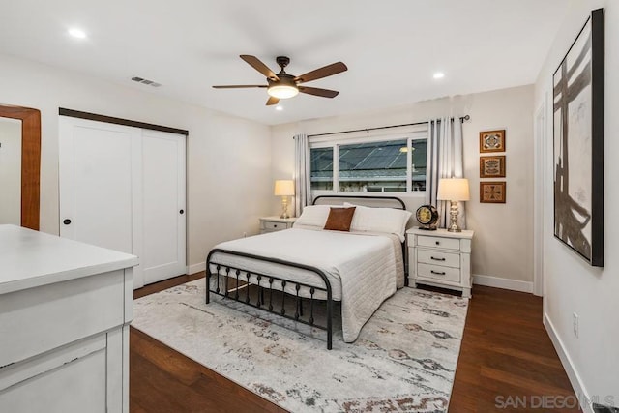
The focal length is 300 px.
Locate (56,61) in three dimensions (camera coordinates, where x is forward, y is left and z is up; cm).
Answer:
(302, 252, 145)

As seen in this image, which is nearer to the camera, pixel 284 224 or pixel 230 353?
pixel 230 353

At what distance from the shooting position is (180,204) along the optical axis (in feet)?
14.4

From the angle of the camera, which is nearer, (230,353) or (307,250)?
(230,353)

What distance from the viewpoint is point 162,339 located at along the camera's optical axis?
2.54 meters

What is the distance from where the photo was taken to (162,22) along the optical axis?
2.36 m

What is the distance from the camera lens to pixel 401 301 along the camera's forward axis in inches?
135

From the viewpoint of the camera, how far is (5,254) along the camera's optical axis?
1.00 meters

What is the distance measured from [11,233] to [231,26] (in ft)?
6.60

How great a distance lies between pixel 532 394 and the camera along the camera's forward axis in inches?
73.5

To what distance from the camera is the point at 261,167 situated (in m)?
5.71

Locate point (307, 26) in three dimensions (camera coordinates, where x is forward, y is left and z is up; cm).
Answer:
(240, 2, 143)

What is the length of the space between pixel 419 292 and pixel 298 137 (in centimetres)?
323

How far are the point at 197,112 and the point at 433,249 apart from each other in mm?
3831

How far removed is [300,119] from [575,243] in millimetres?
4375

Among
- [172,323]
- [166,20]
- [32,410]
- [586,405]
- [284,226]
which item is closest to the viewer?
[32,410]

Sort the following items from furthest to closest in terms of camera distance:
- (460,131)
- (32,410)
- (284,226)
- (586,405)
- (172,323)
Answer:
(284,226) → (460,131) → (172,323) → (586,405) → (32,410)

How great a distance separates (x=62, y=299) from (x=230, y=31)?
237 centimetres

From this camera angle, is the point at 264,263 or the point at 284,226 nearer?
the point at 264,263

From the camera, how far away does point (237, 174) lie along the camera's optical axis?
5.21 metres

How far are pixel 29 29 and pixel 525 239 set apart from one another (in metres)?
5.38

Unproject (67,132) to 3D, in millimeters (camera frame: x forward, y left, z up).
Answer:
(3238, 2592, 786)

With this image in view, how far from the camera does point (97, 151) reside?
348 centimetres
